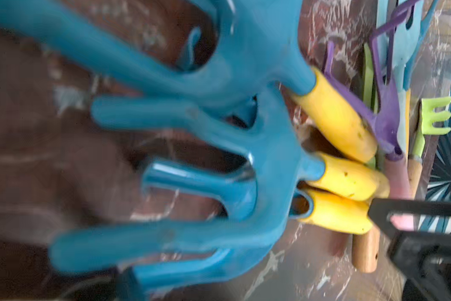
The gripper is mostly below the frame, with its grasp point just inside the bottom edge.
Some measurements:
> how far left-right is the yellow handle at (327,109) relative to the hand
right by 3.2 cm
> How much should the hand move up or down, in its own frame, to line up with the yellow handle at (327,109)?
up by 3.0 cm
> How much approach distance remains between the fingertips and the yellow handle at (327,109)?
approximately 7.3 cm
